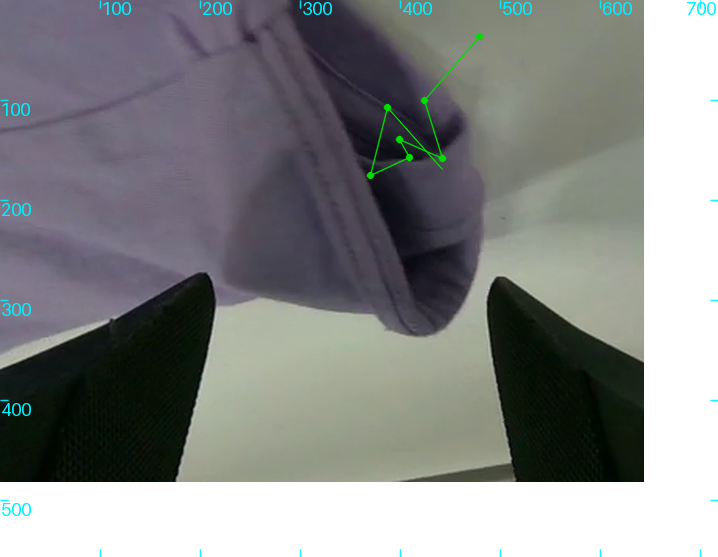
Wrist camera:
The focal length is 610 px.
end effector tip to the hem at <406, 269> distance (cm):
3
